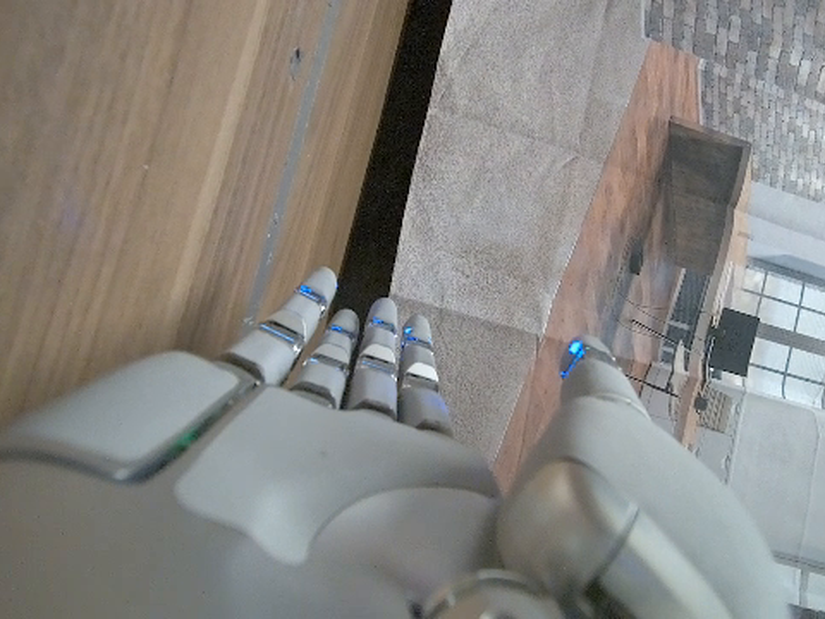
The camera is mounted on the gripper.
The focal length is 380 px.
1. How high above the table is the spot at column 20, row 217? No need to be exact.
0 centimeters
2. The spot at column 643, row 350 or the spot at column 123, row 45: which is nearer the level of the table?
the spot at column 123, row 45
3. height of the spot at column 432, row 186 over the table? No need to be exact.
9 centimeters
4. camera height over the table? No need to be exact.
10 centimeters
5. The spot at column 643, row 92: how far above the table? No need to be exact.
32 centimeters
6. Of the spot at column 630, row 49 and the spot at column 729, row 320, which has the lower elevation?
the spot at column 630, row 49
